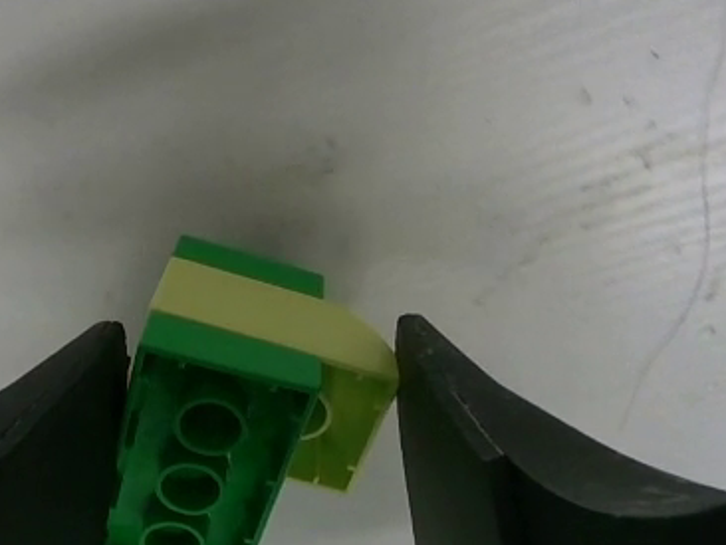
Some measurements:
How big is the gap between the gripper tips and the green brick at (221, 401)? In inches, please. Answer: 1.0 in
